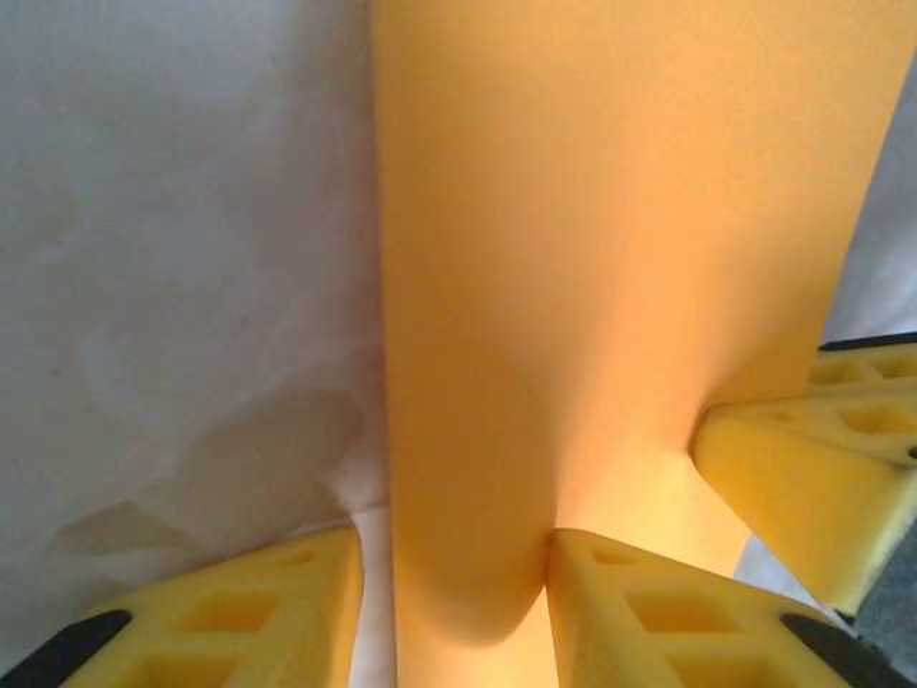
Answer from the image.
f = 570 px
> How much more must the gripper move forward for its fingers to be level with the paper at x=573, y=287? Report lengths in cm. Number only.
2.0
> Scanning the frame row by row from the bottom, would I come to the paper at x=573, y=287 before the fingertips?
no
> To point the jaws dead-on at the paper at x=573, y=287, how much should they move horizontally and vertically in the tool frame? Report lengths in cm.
2.0 right, then 4.0 up
